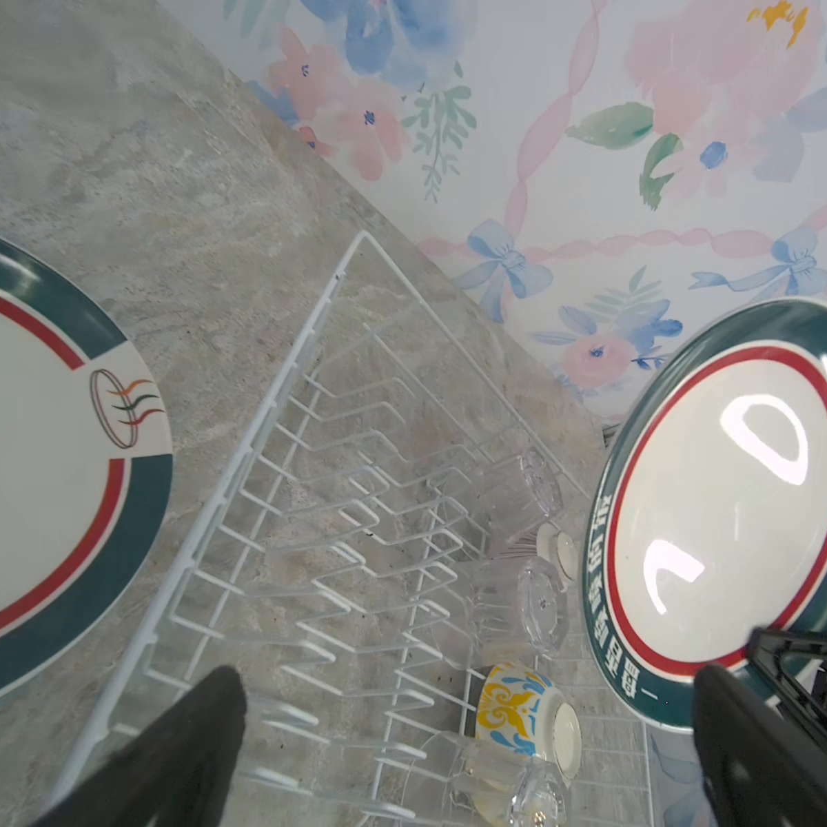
how much left or right till im lined up with the plate @ (749, 484)
Report lengths in cm. No need to be exact. Number only. Use signs: + is right.
13

What distance along the pointing axis separates the jaws from the plate @ (749, 484)? Report lengths in cm. No need to be exact. Number only.
12

